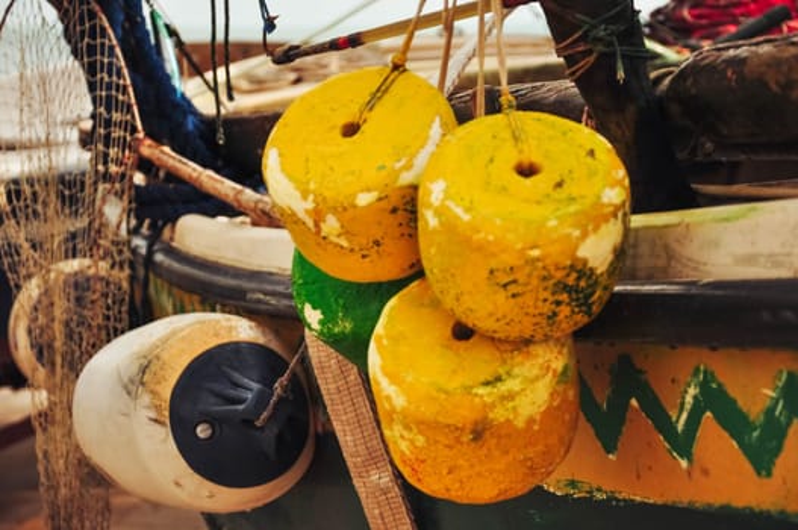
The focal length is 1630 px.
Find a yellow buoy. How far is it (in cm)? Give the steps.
Location: (524, 224)
Edges: (518, 336), (527, 112)
Span in pixels = sqrt((527 - 518)^2 + (336 - 112)^2) = 224 px
Physical span ≈ 20.5 cm
Distance = focal length * physical span / span in pixels = 1630 * 20.5 / 224 = 149.2 cm
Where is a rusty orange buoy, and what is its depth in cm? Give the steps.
Location: (468, 402)
Edges: (374, 333), (556, 465)
Span in pixels = sqrt((556 - 374)^2 + (465 - 333)^2) = 225 px
Physical span ≈ 21.6 cm
Distance = focal length * physical span / span in pixels = 1630 * 21.6 / 225 = 156.5 cm
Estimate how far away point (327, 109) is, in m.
1.599
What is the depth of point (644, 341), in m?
1.668
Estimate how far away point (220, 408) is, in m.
2.038
